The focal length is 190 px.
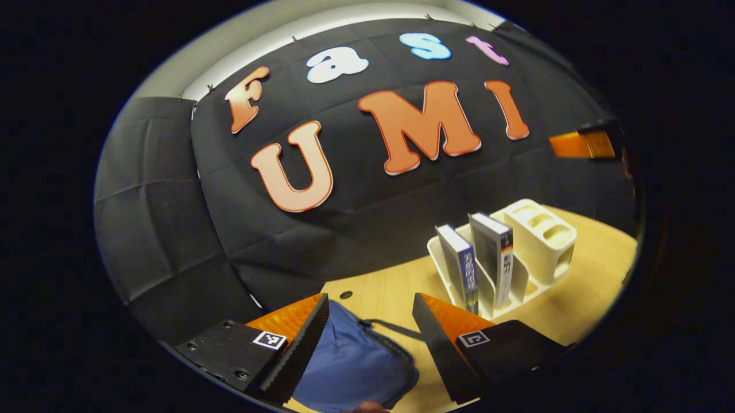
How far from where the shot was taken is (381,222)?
69.9 cm

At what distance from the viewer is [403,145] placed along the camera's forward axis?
22.53 inches

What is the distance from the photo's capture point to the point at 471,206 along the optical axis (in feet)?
2.139

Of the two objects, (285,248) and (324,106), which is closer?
(324,106)

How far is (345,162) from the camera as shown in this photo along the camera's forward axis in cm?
61.3

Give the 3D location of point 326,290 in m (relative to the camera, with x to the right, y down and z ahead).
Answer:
(-0.179, 0.405, 0.756)

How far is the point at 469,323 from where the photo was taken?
0.272 feet

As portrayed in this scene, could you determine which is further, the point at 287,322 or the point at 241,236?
the point at 241,236

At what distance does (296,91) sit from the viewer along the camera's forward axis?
1.716ft

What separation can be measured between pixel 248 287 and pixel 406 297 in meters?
0.765

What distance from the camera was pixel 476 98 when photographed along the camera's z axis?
1.582ft

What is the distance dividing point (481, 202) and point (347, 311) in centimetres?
66.0

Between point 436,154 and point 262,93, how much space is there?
0.758 metres

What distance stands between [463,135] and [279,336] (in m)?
0.729

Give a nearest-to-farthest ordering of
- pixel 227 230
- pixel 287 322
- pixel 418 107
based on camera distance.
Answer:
1. pixel 287 322
2. pixel 418 107
3. pixel 227 230

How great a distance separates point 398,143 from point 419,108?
167 mm

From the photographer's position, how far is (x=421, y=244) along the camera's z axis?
0.729m

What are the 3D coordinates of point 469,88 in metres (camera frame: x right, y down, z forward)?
(0.405, -0.547, 0.468)

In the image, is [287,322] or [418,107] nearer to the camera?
[287,322]

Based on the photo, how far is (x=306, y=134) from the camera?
578 millimetres

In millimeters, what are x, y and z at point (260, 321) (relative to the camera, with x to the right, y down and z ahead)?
(-68, 79, 83)

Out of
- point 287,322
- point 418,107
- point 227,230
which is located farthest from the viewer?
point 227,230

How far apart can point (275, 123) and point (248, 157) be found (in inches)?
7.64
